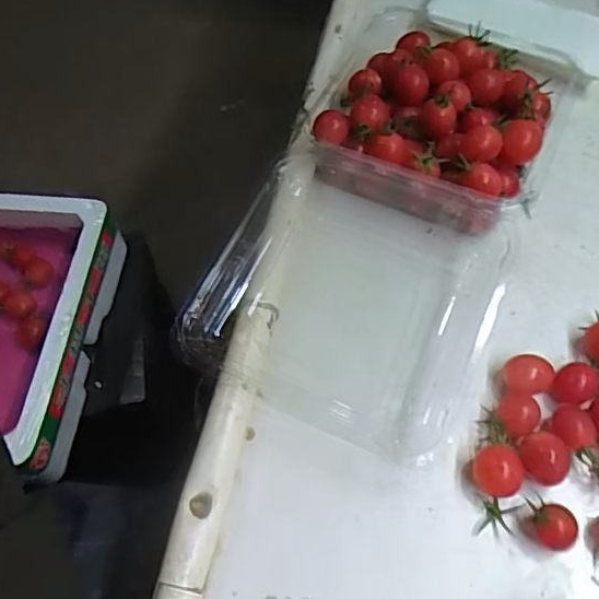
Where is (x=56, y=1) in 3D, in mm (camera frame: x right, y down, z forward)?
(-587, -719, 1475)

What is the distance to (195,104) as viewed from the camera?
1.628 meters

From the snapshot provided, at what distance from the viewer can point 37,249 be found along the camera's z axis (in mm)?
681

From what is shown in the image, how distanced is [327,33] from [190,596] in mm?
456

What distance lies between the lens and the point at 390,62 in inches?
18.45

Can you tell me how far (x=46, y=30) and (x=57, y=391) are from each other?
51.74 inches

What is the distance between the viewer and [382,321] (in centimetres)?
42.3

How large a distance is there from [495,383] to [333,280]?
0.419ft

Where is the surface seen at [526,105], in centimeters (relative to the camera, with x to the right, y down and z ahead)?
(16.2, -13.9, 43.9)

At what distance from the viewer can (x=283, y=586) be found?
35.3 cm

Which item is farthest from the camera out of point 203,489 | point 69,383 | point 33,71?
point 33,71

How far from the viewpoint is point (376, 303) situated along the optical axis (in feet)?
1.408

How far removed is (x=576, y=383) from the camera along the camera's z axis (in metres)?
0.384

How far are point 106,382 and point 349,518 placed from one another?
371mm

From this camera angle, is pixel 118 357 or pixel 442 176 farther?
pixel 118 357

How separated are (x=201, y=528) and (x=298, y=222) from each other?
21.2cm

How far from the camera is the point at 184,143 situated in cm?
167.9

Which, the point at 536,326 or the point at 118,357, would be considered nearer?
the point at 536,326

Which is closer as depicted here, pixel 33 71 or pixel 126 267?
pixel 126 267

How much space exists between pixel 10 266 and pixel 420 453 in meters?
0.531

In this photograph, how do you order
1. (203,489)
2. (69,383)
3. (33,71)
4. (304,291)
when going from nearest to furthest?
1. (203,489)
2. (304,291)
3. (69,383)
4. (33,71)

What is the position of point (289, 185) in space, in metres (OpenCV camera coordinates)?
(-0.007, -0.081, 0.435)

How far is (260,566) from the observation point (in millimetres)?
359
